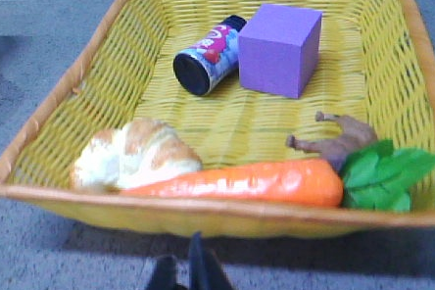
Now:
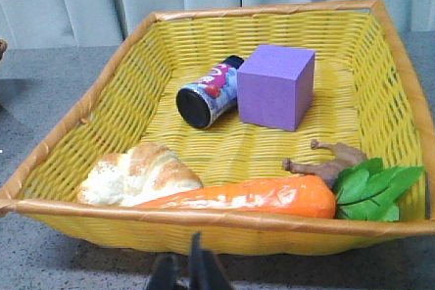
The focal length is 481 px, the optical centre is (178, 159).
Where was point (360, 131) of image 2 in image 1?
[367, 100]
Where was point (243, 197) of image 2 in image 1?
[245, 181]
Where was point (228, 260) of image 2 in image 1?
[228, 241]
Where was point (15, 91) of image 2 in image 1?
[3, 49]
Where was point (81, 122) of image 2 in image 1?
[73, 93]
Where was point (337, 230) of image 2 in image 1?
[345, 222]
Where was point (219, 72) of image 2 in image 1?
[219, 35]
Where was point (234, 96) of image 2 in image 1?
[235, 60]
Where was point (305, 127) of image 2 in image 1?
[309, 94]
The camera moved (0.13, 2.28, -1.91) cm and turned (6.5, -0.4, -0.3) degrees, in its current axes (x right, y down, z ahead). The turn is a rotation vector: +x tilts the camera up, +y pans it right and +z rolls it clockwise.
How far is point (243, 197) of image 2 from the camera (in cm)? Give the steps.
Same point in image 1: (245, 181)
Lens distortion: small
Without the rotation = (245, 181) rotated by (-6.5, 0.4, 0.3) degrees = (249, 237)
Parallax in y = 237 - 197 = 40 px
Pixels from centre = 237 - 159 = 78 px
Depth = (focal length * move down - pixels from centre * move ahead) / parallax = (481 * 2.28 - 78 * (-1.91)) / 40 = (1096.68 - (-148.98)) / 40 = 1245.66 / 40 = 31.1 cm
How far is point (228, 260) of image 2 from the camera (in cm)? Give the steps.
Same point in image 1: (228, 241)
Lens distortion: small
Without the rotation = (228, 241) rotated by (-6.5, 0.4, 0.3) degrees = (232, 299)
Parallax in y = 299 - 260 = 39 px
Pixels from centre = 299 - 159 = 140 px
Depth = (focal length * move down - pixels from centre * move ahead) / parallax = (481 * 2.28 - 140 * (-1.91)) / 39 = (1096.68 - (-267.4)) / 39 = 1364.08 / 39 = 35.0 cm
